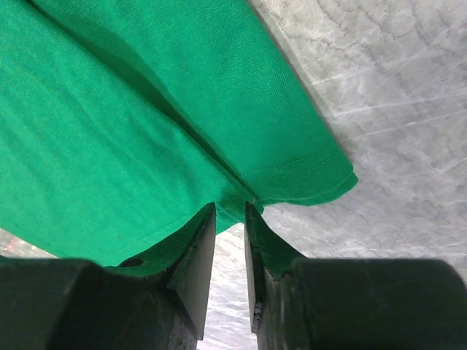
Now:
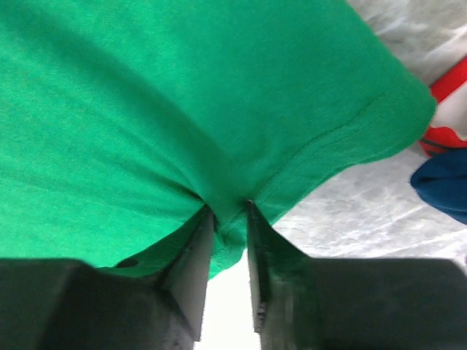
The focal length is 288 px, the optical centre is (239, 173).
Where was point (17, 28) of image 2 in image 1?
out of view
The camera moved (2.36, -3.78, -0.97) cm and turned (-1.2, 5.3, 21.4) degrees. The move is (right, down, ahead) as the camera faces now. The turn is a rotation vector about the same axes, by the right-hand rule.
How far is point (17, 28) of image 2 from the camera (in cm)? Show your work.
In image 1: out of view, so can't triangulate
Depth by eye: about 8.1 cm
